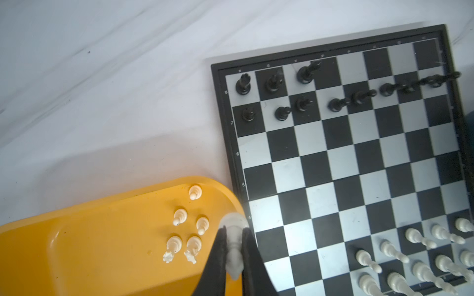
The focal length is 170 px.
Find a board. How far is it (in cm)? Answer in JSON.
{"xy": [343, 178], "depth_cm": 20.8}
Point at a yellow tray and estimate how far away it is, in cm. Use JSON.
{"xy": [91, 248], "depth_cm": 20.4}
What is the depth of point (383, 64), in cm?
21.5
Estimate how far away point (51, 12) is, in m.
0.209
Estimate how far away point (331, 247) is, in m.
0.205
